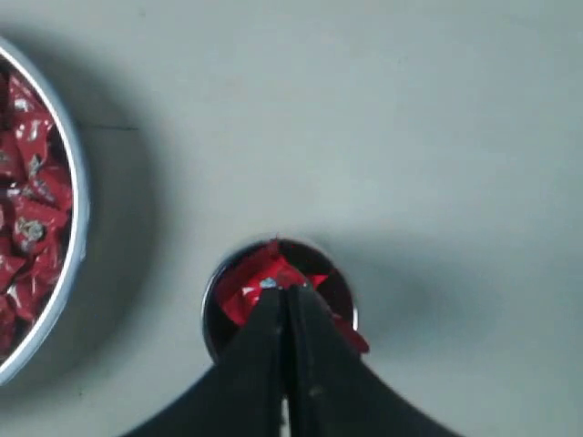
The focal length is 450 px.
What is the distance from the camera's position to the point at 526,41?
0.294 metres

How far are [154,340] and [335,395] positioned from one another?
0.711 feet

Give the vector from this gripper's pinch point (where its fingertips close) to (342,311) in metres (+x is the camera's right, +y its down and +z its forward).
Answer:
(0.024, 0.018, 0.078)

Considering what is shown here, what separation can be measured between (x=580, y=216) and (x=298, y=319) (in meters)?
0.260

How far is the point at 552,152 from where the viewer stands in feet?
0.940

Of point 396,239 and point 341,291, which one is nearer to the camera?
point 341,291

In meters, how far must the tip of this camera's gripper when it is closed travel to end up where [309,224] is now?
0.154

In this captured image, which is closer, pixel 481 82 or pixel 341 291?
pixel 341 291

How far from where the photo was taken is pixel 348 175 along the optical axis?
277 mm

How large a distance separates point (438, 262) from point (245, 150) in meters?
0.136

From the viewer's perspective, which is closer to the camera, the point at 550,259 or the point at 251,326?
the point at 251,326

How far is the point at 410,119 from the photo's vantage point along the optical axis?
0.928 feet

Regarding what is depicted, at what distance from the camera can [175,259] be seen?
0.874 ft

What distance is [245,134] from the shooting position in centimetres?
27.6

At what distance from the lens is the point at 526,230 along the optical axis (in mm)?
280

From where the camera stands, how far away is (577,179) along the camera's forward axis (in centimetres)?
28.6

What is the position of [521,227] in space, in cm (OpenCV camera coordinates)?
(14.3, 1.7, 28.0)

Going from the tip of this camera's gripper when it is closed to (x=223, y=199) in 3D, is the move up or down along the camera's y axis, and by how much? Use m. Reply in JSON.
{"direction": "up", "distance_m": 0.032}

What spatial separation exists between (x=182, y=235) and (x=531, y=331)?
218mm

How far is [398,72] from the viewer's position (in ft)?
0.938

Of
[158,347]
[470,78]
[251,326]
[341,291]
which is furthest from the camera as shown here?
[470,78]

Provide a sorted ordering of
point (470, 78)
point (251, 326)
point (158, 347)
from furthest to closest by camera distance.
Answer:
1. point (470, 78)
2. point (158, 347)
3. point (251, 326)

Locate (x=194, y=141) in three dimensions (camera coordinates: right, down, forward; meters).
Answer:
(-0.058, -0.035, 0.274)

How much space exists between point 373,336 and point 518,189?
128 millimetres

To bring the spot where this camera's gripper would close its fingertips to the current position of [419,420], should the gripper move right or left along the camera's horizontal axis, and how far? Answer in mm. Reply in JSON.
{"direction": "right", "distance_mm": 18}

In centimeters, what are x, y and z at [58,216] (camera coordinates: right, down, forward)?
(-12.3, 0.9, 24.1)

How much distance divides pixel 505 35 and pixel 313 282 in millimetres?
215
